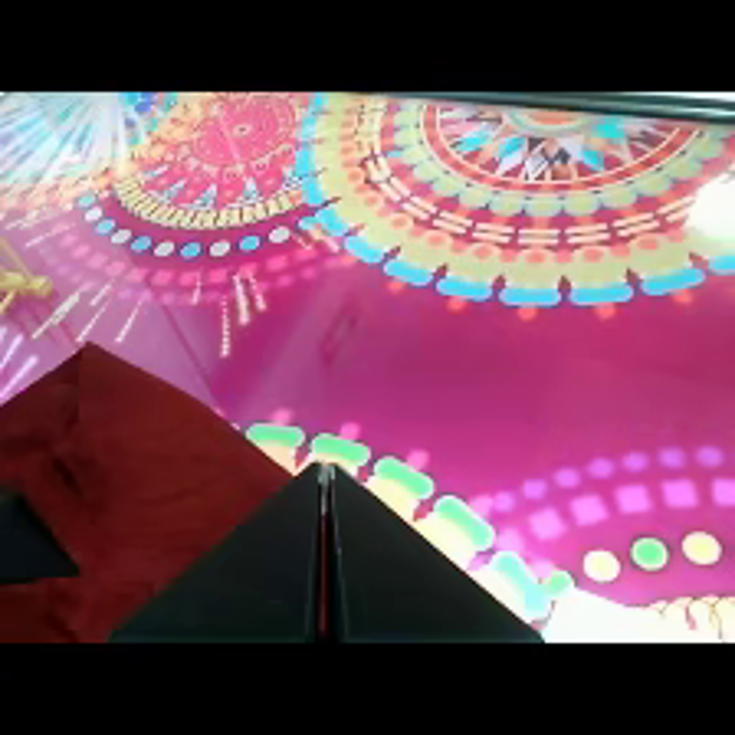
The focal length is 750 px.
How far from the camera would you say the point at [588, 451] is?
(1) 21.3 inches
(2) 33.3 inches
1
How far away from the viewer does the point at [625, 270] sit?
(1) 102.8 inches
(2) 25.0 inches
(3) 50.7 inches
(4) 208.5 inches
2
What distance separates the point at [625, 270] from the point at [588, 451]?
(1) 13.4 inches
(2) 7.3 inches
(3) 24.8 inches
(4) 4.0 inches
2
